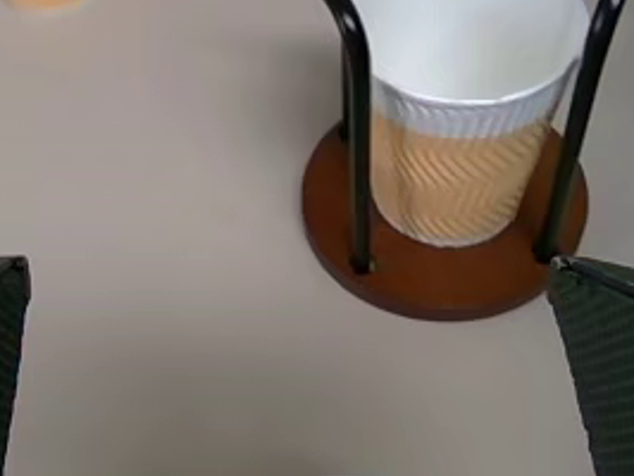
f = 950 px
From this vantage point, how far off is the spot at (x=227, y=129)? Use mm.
around 397 mm

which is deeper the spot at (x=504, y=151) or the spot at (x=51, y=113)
the spot at (x=51, y=113)

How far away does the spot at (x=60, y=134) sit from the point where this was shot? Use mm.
around 402 mm

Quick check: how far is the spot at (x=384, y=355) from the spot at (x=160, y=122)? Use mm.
around 144 mm

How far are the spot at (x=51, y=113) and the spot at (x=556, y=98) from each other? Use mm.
around 223 mm

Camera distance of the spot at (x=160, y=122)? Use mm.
around 402 mm

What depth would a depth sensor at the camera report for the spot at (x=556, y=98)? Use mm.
around 292 mm

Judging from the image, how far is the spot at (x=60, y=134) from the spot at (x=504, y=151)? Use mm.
around 197 mm

